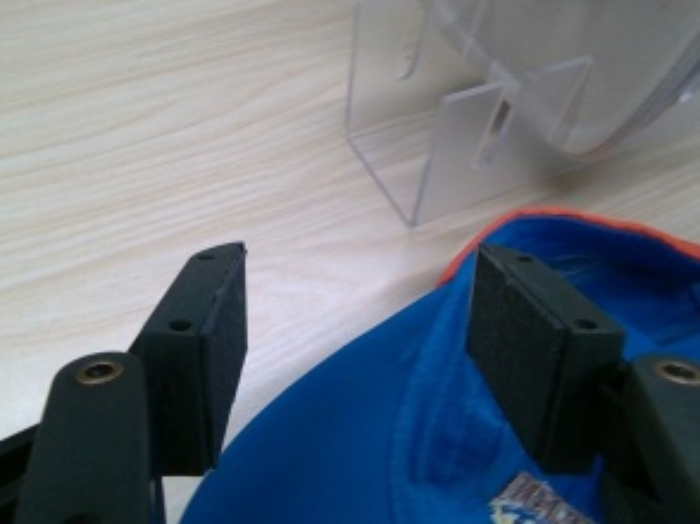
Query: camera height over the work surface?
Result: 6.9 inches
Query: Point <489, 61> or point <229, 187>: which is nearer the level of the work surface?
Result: Point <229, 187>
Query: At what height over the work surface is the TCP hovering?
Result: 3.2 inches
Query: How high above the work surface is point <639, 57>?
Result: 2.9 inches
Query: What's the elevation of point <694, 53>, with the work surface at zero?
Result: 3.3 inches
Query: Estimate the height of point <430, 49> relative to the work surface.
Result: 1.5 inches
